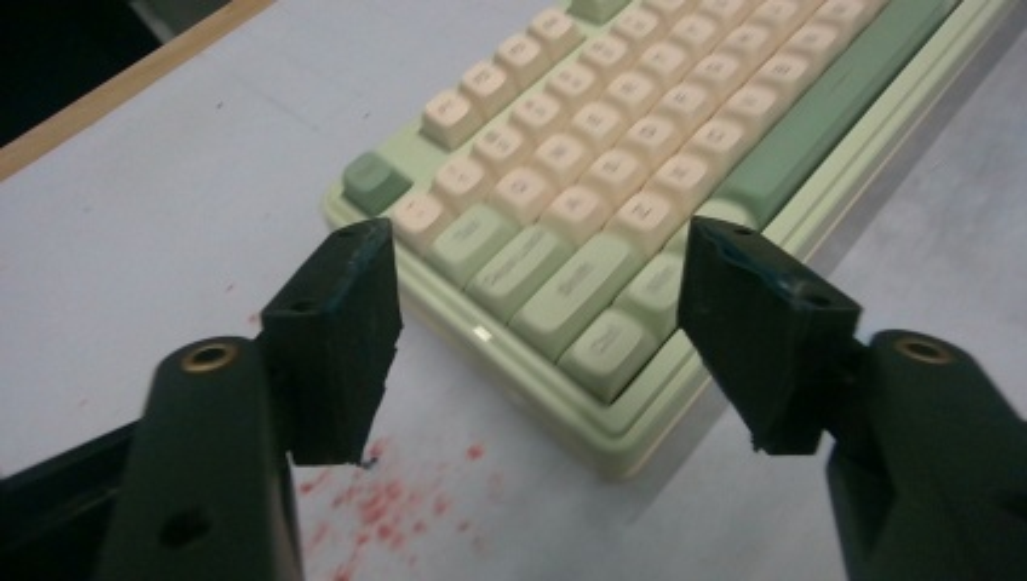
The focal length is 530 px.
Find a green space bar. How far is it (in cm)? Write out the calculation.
Pixel: (785, 156)
Edges: (815, 82), (857, 119)
Apparent size = sqrt((857 - 815)**2 + (119 - 82)**2) = 56 px
True size ~ 1.8 cm
Distance = focal length * true size / apparent size = 530 * 1.8 / 56 = 17.0 cm
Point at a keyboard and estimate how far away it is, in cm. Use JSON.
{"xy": [655, 112], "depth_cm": 18.0}
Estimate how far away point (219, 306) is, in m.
0.21
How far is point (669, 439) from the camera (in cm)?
14.8
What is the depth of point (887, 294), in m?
0.16
